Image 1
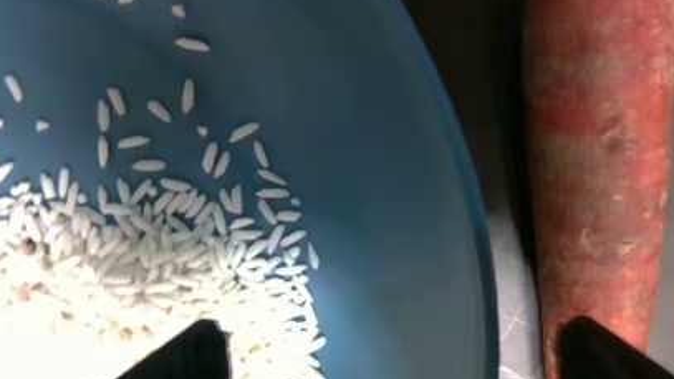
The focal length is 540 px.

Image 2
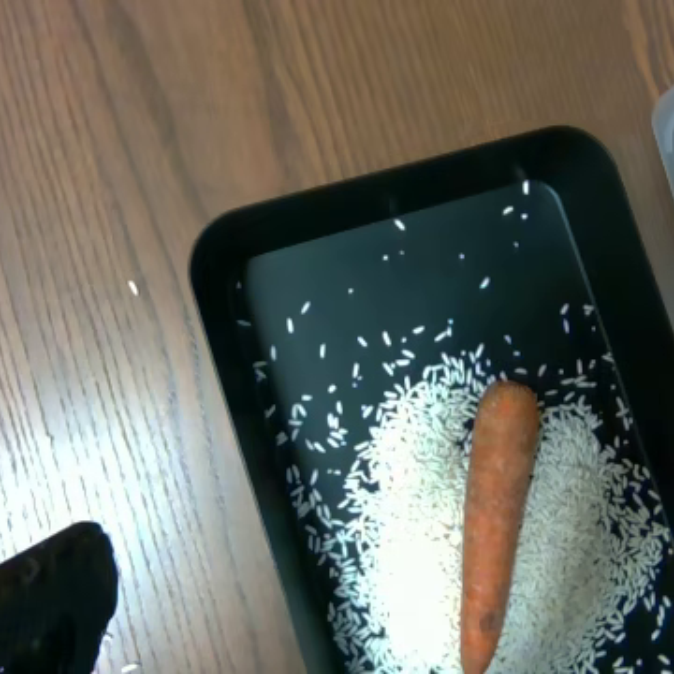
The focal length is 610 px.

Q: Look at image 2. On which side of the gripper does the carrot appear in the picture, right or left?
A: Right
